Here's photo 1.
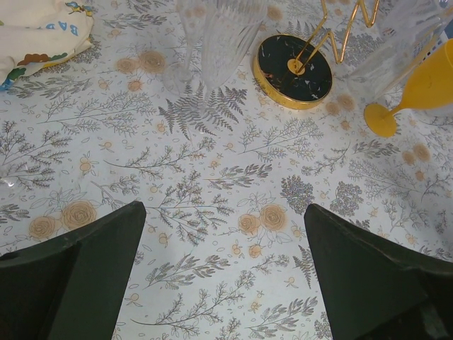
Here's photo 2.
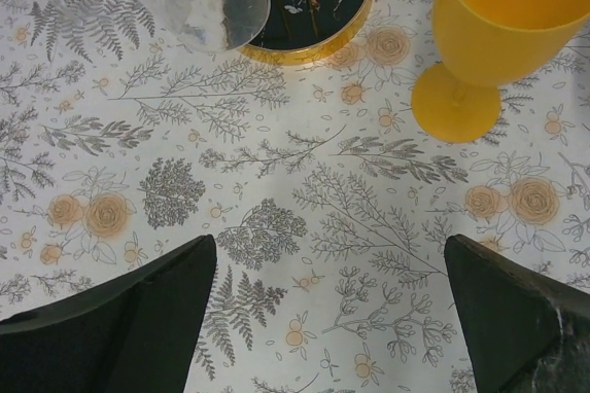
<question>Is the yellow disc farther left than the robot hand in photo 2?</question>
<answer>No.</answer>
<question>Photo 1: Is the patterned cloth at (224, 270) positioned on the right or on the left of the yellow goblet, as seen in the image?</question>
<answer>left</answer>
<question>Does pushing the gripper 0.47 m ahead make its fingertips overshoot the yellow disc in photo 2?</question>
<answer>Yes.</answer>
